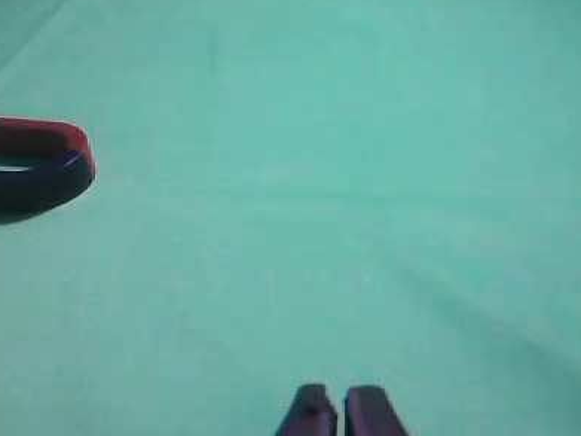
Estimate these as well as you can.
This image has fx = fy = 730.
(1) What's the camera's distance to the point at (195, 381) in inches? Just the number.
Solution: 11.4
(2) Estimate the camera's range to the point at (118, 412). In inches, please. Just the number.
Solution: 11.1
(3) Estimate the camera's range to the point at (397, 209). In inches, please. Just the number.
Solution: 14.4
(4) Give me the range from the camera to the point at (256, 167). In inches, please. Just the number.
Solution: 15.8
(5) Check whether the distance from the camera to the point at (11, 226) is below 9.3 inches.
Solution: no
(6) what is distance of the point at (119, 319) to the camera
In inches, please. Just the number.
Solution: 12.6
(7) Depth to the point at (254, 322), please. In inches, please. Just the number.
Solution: 12.3
